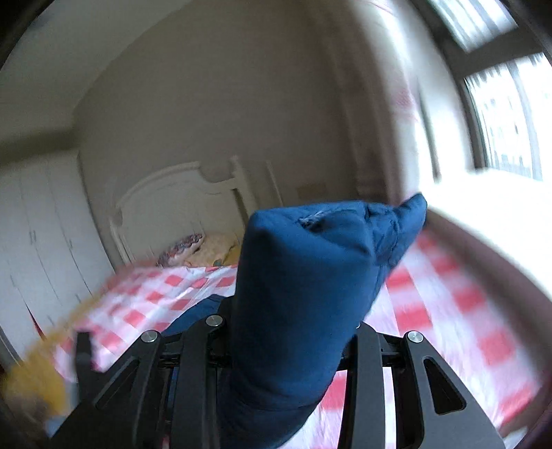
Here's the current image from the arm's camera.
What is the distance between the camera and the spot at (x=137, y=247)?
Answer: Approximately 166.4 centimetres.
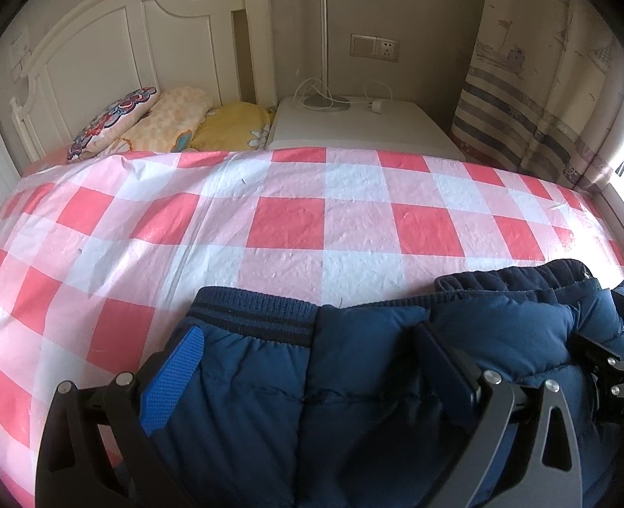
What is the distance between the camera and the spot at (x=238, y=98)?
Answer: Approximately 73.3 centimetres.
